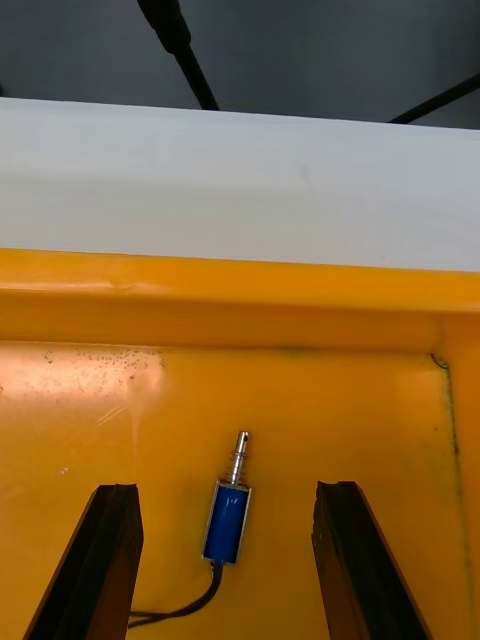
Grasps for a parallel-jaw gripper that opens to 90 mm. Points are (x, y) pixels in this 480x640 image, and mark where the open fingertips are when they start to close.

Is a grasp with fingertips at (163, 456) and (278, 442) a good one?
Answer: No

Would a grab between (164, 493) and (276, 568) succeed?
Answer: Yes

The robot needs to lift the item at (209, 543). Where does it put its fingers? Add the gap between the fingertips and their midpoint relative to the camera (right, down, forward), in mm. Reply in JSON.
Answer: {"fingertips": [[188, 483], [273, 503]], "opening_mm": 38, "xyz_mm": [0, 80, 171]}

